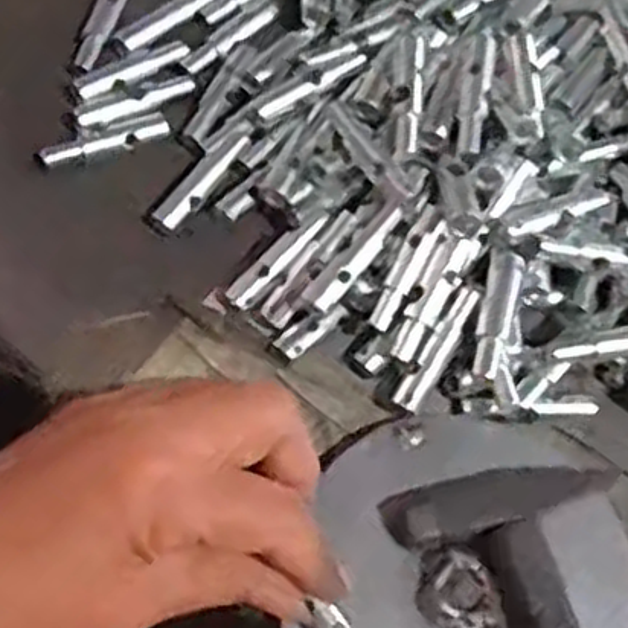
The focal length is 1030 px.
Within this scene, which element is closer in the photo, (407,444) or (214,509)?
(214,509)

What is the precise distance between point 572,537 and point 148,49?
25.6 cm

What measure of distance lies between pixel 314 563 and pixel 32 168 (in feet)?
0.651

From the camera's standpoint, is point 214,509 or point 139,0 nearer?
point 214,509

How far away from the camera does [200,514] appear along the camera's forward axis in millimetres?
303

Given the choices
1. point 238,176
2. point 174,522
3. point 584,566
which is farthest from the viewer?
point 238,176

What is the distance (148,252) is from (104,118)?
58 mm

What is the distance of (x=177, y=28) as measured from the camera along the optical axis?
0.440m

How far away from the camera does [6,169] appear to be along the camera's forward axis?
16.04 inches

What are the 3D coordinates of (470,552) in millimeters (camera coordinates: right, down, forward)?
(54, 83, 360)

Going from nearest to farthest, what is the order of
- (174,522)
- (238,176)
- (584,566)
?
(174,522) < (584,566) < (238,176)

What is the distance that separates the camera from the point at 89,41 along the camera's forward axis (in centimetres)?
42.9

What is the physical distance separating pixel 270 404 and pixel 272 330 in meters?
0.071

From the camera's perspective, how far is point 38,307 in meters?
0.387

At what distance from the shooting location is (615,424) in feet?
1.339

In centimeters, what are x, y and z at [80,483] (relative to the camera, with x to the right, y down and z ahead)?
(-7.0, 5.1, 30.4)

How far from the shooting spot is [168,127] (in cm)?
41.8

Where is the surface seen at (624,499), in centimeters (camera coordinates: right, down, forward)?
(11.7, 7.0, 39.2)

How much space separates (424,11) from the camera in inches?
17.77

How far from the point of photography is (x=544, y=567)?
352 millimetres

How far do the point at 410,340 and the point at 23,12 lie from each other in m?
0.216

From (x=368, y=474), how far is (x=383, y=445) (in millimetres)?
12

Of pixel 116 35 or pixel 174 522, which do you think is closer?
pixel 174 522
